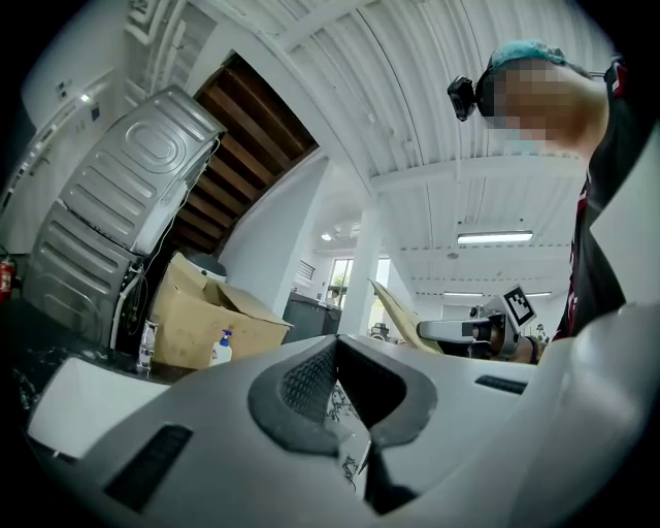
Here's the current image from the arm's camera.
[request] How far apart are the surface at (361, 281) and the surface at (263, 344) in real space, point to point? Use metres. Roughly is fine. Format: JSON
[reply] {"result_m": 1.2}
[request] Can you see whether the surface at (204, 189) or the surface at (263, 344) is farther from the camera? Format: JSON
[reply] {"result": "surface at (204, 189)"}
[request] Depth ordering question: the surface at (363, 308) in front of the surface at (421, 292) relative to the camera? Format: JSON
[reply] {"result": true}
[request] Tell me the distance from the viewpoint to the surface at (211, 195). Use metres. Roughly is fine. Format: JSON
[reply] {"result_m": 1.5}
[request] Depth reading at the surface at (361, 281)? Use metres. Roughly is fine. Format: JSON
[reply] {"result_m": 1.6}
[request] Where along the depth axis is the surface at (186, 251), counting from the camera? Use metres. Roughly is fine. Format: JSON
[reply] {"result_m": 1.0}
